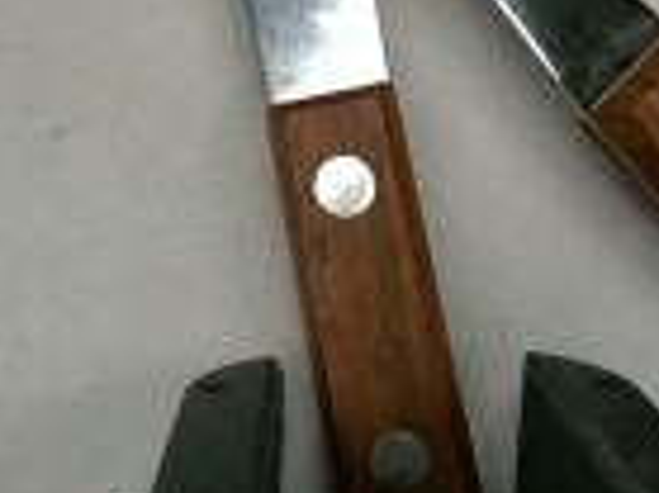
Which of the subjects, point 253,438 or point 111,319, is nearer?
point 253,438

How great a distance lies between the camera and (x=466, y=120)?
0.385 feet

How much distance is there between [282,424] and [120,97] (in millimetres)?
40

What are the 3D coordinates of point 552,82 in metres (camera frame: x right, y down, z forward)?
(0.025, -0.018, 0.119)

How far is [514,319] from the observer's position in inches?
4.53

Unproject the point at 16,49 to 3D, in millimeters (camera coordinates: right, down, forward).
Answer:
(-34, -21, 114)

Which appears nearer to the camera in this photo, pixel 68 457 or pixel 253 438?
pixel 253 438

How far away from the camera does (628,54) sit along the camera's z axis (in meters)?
0.11

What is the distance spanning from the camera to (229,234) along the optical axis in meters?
0.11

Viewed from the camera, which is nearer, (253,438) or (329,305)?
(253,438)

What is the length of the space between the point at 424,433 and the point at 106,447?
0.04 meters

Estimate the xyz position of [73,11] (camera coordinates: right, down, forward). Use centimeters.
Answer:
(-2.8, -2.5, 11.5)

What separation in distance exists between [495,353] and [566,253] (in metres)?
0.01

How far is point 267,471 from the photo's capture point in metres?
0.08

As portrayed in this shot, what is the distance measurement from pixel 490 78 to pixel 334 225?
0.03 meters

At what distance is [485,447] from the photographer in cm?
11.3

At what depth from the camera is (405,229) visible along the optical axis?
0.340ft

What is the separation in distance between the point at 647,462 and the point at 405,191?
1.52 inches

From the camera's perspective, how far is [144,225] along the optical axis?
0.11 metres

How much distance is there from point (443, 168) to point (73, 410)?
4.9 centimetres

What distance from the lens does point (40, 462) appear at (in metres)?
0.11
